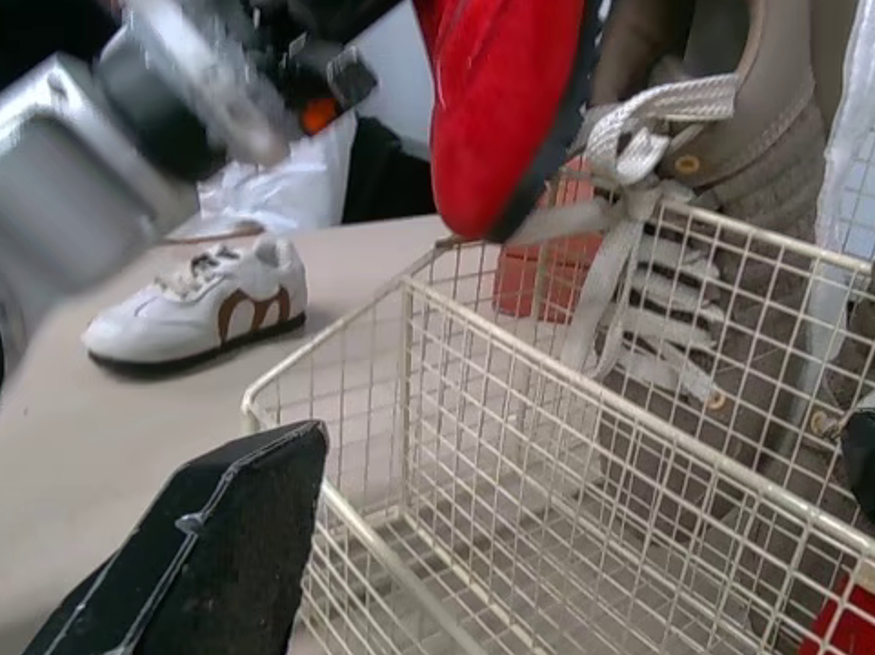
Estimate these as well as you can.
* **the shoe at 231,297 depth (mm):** 472
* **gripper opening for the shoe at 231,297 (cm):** 6.2
